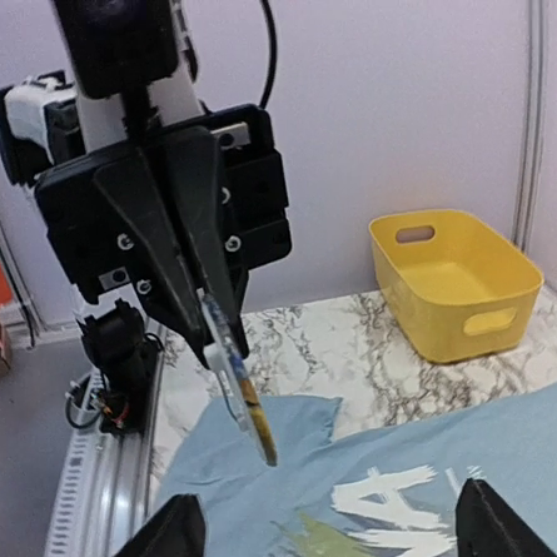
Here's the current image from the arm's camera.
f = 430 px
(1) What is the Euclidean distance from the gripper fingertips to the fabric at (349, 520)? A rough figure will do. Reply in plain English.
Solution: approx 0.37 m
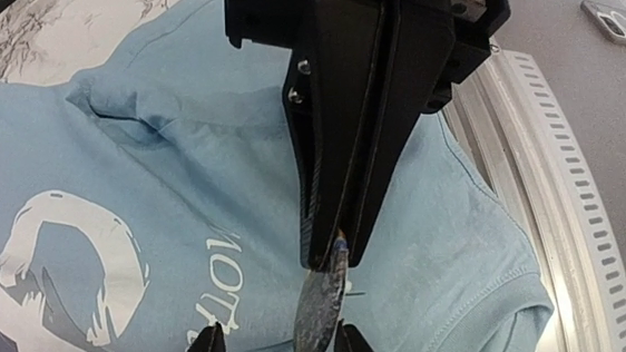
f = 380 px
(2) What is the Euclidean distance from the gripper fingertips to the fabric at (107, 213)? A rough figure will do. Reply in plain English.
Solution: approx 0.13 m
